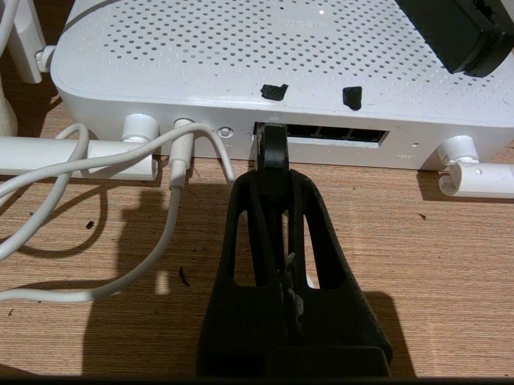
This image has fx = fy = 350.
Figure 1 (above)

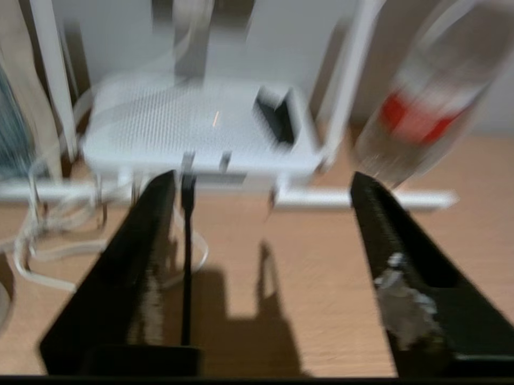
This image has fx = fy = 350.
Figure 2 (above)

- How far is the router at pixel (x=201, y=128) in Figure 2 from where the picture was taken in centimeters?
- ~33.4 centimeters
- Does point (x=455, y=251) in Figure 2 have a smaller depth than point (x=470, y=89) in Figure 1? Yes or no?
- no
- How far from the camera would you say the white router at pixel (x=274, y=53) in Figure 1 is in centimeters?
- ~14.3 centimeters
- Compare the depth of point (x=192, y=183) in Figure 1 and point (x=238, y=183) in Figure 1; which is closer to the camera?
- point (x=238, y=183) in Figure 1
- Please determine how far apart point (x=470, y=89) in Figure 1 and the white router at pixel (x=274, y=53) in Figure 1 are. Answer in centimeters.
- ~8.2 centimeters
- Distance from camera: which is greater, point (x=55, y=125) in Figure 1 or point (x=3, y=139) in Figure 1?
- point (x=55, y=125) in Figure 1
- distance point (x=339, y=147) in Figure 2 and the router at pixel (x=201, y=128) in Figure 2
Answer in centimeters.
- ~15.4 centimeters
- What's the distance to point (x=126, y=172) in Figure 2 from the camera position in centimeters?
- ~29.0 centimeters
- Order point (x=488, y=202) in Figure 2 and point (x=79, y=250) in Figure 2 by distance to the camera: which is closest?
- point (x=79, y=250) in Figure 2
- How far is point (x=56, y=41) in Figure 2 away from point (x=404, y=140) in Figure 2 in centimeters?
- ~28.4 centimeters
